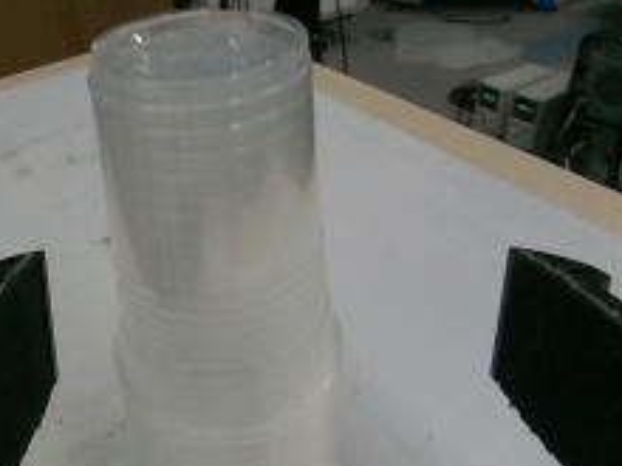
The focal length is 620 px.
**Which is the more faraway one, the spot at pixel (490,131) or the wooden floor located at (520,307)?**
Not in frame

**Give a pixel on any cups, and its distance along the optical axis in millimeters.**
(219,289), 140 millimetres

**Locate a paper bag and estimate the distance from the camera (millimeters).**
Not in this picture

